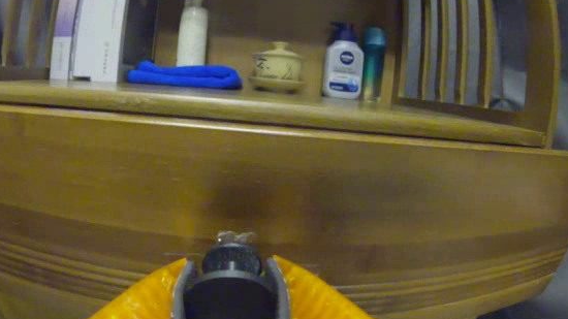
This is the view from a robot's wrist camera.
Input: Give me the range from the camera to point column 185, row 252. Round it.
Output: Point column 185, row 252 sits about 15 cm away.
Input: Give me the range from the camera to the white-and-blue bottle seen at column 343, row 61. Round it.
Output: The white-and-blue bottle seen at column 343, row 61 sits about 51 cm away.
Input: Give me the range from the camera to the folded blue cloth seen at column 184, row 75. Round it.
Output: The folded blue cloth seen at column 184, row 75 sits about 38 cm away.
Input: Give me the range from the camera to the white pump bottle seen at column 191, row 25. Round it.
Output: The white pump bottle seen at column 191, row 25 sits about 45 cm away.
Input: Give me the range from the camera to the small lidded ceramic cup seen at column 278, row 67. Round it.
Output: The small lidded ceramic cup seen at column 278, row 67 sits about 45 cm away.
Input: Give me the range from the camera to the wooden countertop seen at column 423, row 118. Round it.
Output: The wooden countertop seen at column 423, row 118 sits about 21 cm away.
